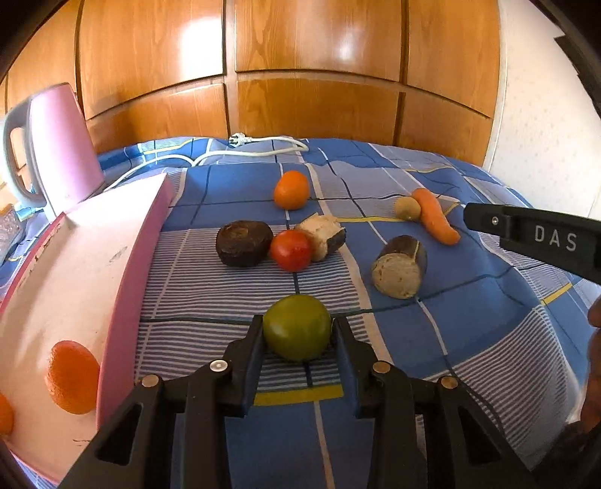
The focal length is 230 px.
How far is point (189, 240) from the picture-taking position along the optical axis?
0.601 ft

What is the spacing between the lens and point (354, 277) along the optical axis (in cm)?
15.5

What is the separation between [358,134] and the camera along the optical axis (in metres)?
0.458

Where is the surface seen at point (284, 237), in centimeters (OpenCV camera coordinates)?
(-0.9, -1.6, 15.0)

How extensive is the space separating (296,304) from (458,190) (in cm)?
29.3

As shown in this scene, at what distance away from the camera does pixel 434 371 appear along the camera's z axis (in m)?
0.097

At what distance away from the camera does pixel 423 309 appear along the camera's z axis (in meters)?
0.131

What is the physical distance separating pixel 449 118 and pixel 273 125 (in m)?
0.468

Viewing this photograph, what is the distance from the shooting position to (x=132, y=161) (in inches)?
14.63

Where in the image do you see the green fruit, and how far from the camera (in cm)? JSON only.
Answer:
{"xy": [297, 327], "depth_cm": 9.8}

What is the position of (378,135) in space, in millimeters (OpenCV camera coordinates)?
(188, -298, 464)

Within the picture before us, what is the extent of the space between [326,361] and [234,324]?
0.054 m

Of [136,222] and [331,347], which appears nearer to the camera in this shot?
[331,347]

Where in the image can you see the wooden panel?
(319, 56)

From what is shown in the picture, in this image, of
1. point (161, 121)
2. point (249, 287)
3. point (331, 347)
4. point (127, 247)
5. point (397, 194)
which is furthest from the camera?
point (161, 121)

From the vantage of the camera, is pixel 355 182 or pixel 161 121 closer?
pixel 355 182

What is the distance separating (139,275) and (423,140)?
64.2 centimetres

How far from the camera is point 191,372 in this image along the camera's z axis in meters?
0.098

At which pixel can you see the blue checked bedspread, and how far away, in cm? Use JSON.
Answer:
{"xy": [432, 339], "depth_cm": 11.3}

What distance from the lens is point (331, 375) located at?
0.102 metres
